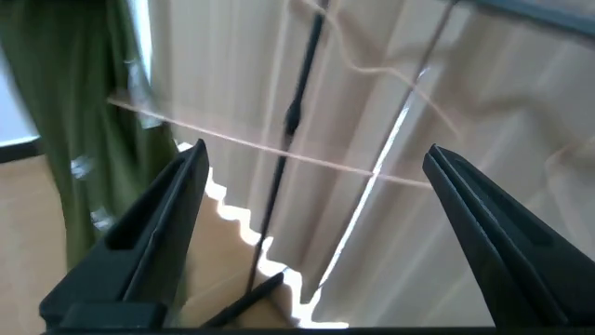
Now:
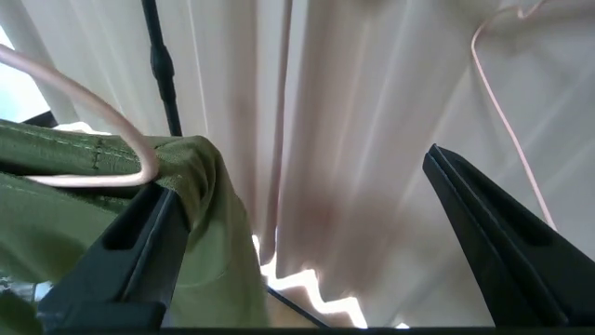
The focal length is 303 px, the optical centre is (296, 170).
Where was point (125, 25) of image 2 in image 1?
[256, 74]
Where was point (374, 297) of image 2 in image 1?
out of view
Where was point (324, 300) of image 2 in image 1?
out of view
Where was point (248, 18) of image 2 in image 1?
[366, 98]
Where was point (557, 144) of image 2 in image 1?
out of view
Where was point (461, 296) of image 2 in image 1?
out of view
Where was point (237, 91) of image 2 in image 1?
[332, 149]
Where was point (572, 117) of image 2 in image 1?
out of view
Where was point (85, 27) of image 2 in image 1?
[221, 66]
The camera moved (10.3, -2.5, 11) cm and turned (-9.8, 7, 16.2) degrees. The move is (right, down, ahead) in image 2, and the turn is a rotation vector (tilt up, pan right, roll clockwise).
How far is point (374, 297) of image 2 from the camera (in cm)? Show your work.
In image 1: out of view, so can't triangulate
Depth ≈ 91.7 cm
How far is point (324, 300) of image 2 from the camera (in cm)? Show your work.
In image 1: out of view, so can't triangulate
Depth ≈ 106.3 cm
